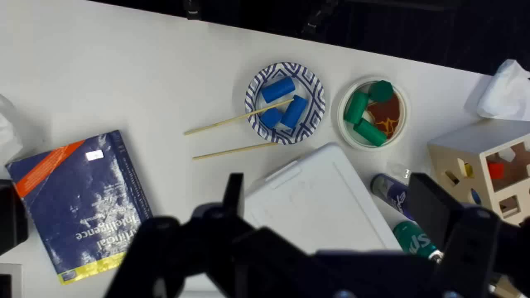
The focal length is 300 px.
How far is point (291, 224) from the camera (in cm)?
50.4
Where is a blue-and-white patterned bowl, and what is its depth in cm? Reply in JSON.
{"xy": [316, 99], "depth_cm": 58.0}
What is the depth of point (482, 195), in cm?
51.7
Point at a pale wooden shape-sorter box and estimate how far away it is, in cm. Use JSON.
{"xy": [482, 178], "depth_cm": 50.2}
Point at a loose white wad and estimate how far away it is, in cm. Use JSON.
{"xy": [506, 93], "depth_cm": 62.5}
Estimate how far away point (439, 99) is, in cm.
62.8
